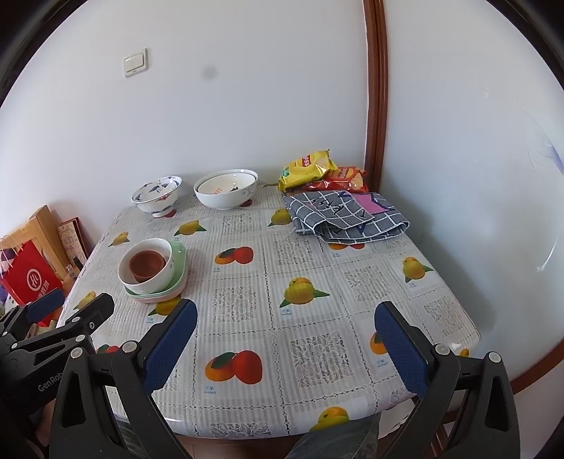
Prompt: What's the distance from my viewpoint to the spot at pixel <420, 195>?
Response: Roughly 22.0 inches

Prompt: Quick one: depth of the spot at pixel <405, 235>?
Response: Roughly 19.3 inches

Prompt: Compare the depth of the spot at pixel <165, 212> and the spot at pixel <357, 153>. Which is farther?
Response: The spot at pixel <357, 153>

